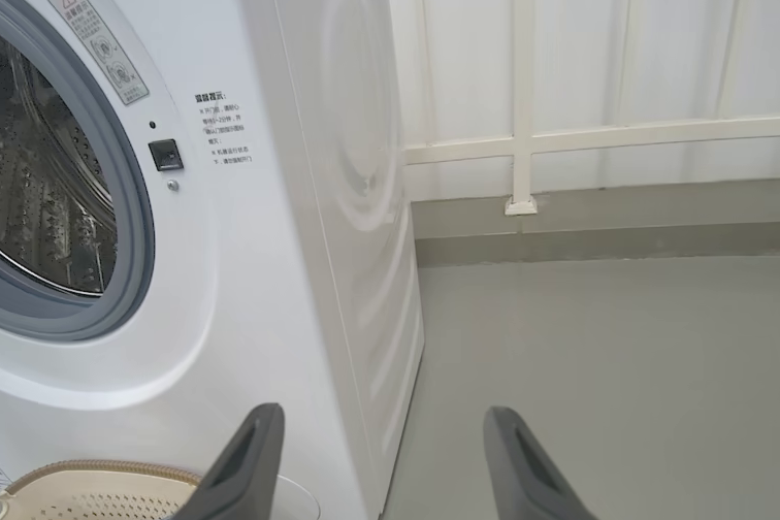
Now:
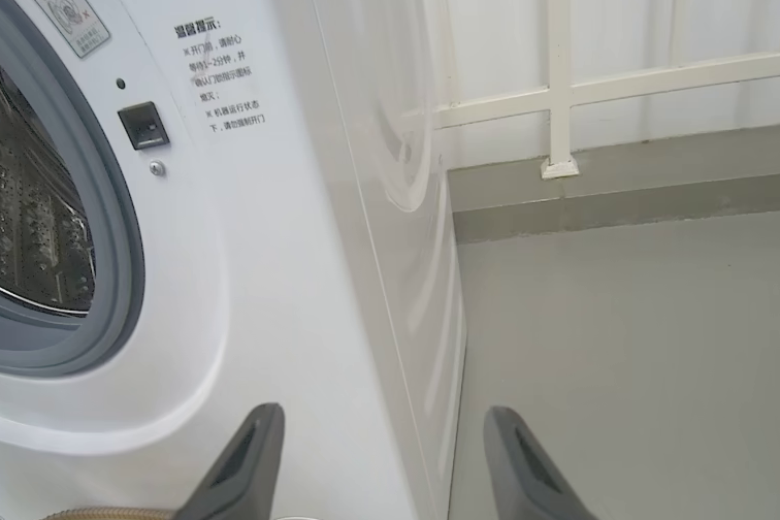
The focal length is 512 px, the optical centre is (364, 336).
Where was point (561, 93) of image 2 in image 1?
[524, 141]
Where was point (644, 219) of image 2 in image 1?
[591, 256]
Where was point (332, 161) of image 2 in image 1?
[299, 191]
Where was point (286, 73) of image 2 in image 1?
[268, 131]
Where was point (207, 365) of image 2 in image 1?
[195, 339]
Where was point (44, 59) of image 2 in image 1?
[97, 101]
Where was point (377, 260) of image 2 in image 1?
[331, 266]
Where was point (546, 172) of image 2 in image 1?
[508, 209]
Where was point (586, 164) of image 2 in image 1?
[544, 205]
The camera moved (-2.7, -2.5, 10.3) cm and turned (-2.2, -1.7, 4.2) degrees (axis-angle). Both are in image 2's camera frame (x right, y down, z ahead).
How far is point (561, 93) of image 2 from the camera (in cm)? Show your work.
Same point in image 1: (524, 141)
Lens distortion: small
Corrected for the turn = (524, 141) rotated by (2.2, 1.7, -4.2) degrees = (528, 104)
Disparity in x = 528 - 561 = -33 px
Pixels from centre = 528 - 364 = 164 px
Depth = (focal length · move right - pixels from centre · move ahead) / disparity = (512 · (-2.7) - 164 · 10.3) / (-33) = (-1382.4 - 1689.2) / (-33) = -3071.6 / (-33) = 93.1 cm
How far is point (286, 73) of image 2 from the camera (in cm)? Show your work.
Same point in image 1: (268, 131)
Lens distortion: small
Corrected for the turn = (268, 131) rotated by (2.2, 1.7, -4.2) degrees = (267, 116)
Disparity in y = 116 - 73 = 43 px
Pixels from centre = 116 - 336 = -220 px
Depth = (focal length · move down - pixels from centre · move ahead) / disparity = (512 · (-2.5) - (-220) · 10.3) / 43 = (-1280 - (-2266)) / 43 = 986 / 43 = 22.9 cm
